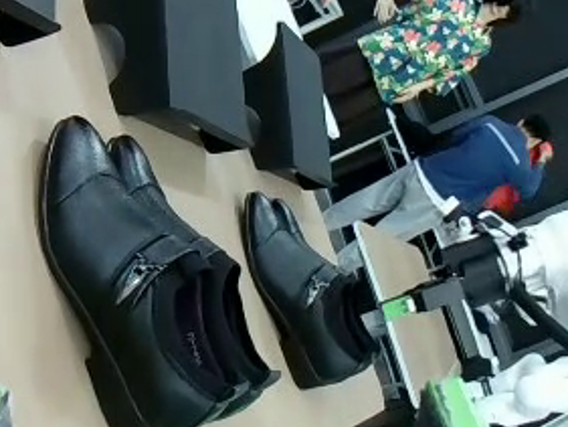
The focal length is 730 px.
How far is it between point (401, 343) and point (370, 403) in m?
0.955

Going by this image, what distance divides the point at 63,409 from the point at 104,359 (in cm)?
5.2

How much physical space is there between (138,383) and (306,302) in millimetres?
417

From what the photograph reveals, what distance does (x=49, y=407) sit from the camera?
18.60 inches

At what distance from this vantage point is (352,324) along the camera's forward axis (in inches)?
37.46

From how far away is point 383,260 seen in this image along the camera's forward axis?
2.321 m

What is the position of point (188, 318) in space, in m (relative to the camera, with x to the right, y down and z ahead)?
(-0.069, 0.078, 0.534)

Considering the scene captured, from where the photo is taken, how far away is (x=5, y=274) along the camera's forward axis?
0.483m

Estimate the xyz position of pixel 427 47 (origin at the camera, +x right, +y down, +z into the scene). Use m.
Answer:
(0.683, -0.774, 3.353)

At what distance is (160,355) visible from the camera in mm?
506

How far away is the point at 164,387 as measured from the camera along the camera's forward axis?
0.506 m

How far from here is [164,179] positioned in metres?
0.783

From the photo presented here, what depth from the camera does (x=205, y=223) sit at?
0.841m

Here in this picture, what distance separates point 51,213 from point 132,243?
0.224 ft

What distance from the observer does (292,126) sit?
3.713 feet

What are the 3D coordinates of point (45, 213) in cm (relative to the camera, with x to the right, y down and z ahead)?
(-18.1, 0.0, 53.8)
